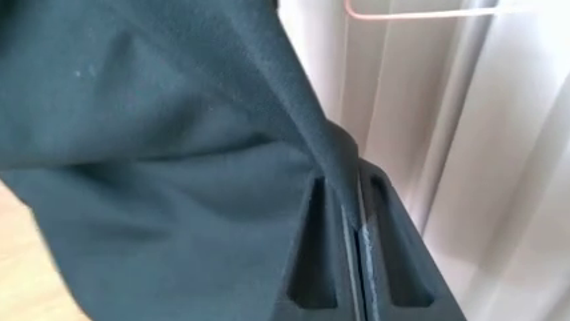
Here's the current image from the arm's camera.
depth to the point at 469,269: 98.4 cm.
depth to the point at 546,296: 80.3 cm.
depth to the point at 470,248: 93.7 cm.
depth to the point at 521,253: 75.2 cm.
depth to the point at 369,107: 105.4 cm.
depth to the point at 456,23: 74.7 cm.
